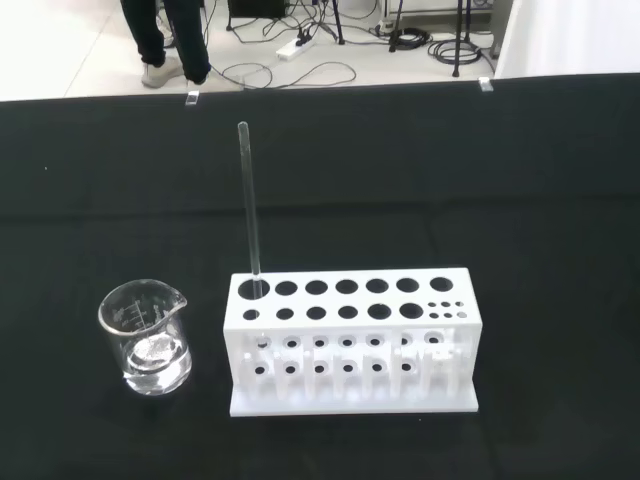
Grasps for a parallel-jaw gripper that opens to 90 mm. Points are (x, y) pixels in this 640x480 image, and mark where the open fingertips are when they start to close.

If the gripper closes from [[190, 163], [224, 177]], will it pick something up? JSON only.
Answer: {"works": false, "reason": "misses"}

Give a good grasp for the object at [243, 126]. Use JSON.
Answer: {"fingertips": [[233, 148], [264, 152]]}

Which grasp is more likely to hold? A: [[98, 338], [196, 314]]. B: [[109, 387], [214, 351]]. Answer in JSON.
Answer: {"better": "A", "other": "misses"}

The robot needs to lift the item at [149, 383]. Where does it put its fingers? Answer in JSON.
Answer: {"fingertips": [[98, 342], [195, 308]]}

